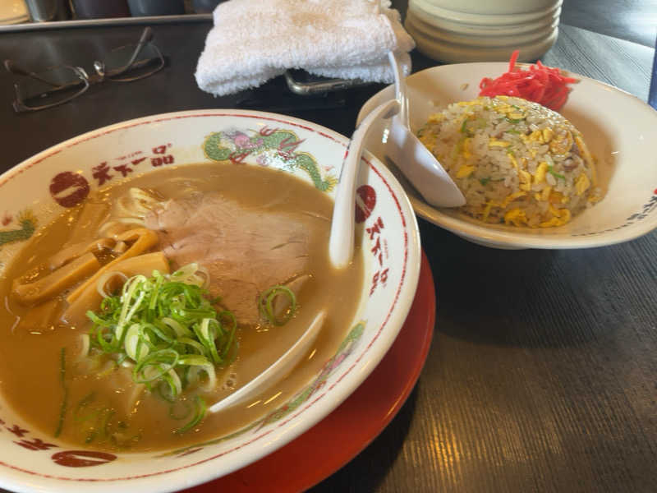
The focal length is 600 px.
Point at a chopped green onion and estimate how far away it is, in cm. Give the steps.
Position in the image: (166, 329)
Edge pixels: (87, 315), (235, 344)
Span in the image = √((235 − 87)² + (344 − 315)²) = 151 px
Real span ≈ 6.9 cm
Depth = focal length × real span / span in the image = 600 × 6.9 / 151 = 27.4 cm
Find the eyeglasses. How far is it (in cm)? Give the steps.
Position in the image: (80, 80)
Edge pixels: (16, 94), (160, 53)
Span in the image = √((160 − 16)² + (94 − 53)²) = 150 px
Real span ≈ 12.9 cm
Depth = focal length × real span / span in the image = 600 × 12.9 / 150 = 51.6 cm
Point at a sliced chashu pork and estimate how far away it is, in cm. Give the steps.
Position in the image: (232, 246)
Edge pixels: (149, 214), (301, 273)
Span in the image = √((301 − 149)² + (273 − 214)²) = 163 px
Real span ≈ 9.2 cm
Depth = focal length × real span / span in the image = 600 × 9.2 / 163 = 33.9 cm
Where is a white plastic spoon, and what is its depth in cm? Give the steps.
Position in the image: (348, 188)
Edge pixels: (332, 264), (386, 101)
Span in the image = √((386 − 332)² + (264 − 101)²) = 172 px
Real span ≈ 8.9 cm
Depth = focal length × real span / span in the image = 600 × 8.9 / 172 = 31.0 cm
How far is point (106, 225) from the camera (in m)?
0.341
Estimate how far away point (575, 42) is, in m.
0.570
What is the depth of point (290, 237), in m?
0.335
